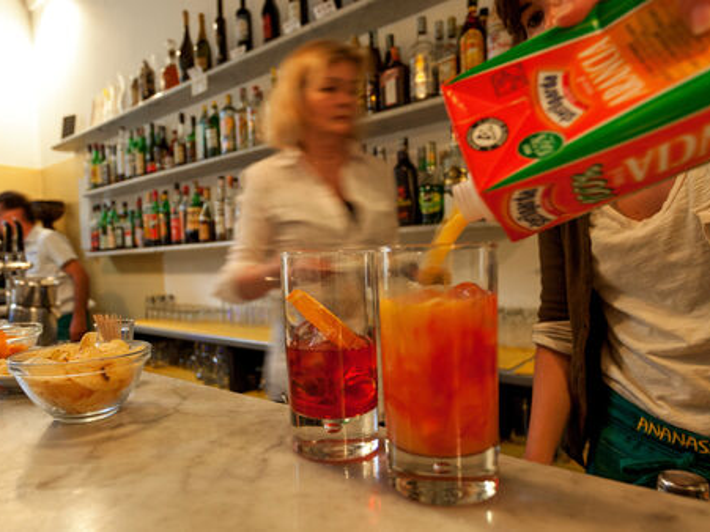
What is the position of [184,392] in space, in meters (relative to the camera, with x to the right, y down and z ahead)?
(-0.26, 0.19, 0.77)

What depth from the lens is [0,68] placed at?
4452 mm

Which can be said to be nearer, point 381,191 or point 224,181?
point 381,191

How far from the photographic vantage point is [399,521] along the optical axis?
373 millimetres

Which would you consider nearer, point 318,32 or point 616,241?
point 616,241

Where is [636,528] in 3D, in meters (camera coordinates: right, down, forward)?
(0.20, 0.19, 0.35)

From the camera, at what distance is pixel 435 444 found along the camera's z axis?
0.39m

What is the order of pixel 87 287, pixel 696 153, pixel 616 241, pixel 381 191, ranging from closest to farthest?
pixel 696 153 → pixel 616 241 → pixel 381 191 → pixel 87 287

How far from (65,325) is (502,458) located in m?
3.38

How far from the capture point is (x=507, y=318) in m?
1.86

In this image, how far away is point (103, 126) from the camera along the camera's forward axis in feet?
11.3

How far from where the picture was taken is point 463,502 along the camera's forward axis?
1.27ft

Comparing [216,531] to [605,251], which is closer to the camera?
[216,531]

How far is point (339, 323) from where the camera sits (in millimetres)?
475

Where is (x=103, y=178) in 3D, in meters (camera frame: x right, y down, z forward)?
(-1.78, -0.62, 3.61)

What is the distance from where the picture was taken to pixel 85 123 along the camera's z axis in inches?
164

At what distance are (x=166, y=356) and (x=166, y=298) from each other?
55 cm

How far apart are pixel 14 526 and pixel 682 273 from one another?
2.71 feet

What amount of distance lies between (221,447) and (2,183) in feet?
16.1

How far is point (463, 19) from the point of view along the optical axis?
2.02 meters

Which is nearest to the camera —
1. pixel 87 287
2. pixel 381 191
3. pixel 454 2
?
pixel 381 191

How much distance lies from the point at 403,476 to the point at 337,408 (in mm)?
96

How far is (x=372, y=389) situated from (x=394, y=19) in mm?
2077
